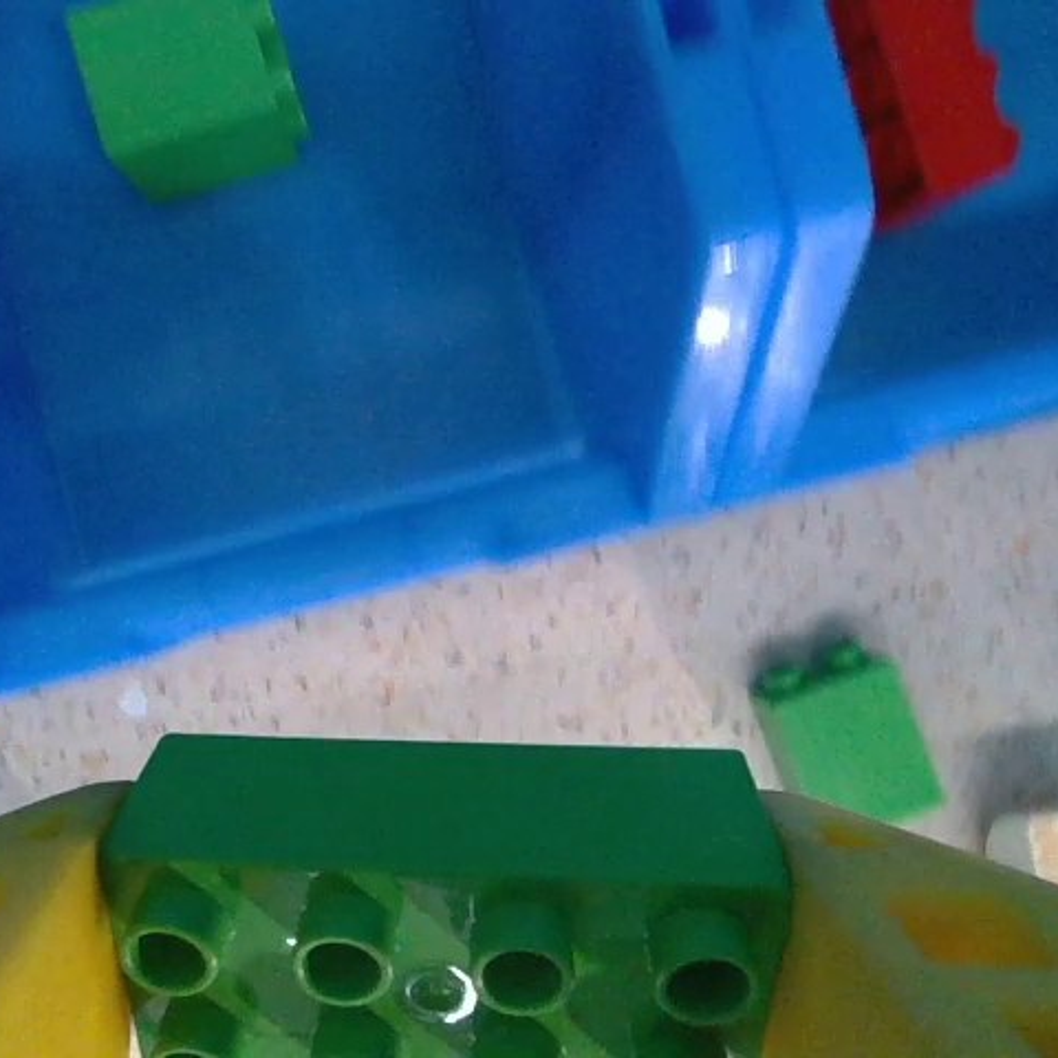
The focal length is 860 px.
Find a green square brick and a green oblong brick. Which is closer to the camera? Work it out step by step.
Green square brick: at (184, 89), depth ~ 18.2 cm
Green oblong brick: at (441, 816), depth ~ 8.2 cm
Depths: 8.2 < 18.2
Closer to the camera: green oblong brick
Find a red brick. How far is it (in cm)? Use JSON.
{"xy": [918, 102], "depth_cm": 18.1}
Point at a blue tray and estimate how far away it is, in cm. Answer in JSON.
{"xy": [761, 331], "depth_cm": 11.9}
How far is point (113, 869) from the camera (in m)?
0.08
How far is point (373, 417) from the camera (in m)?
0.21
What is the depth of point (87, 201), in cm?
21.3
